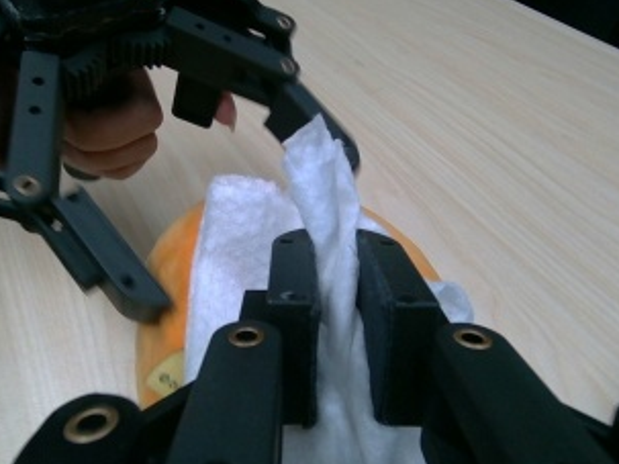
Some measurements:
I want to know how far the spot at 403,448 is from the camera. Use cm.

Approximately 8.0 centimeters

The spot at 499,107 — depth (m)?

Approximately 0.379 meters

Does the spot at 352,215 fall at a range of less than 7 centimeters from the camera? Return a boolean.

False

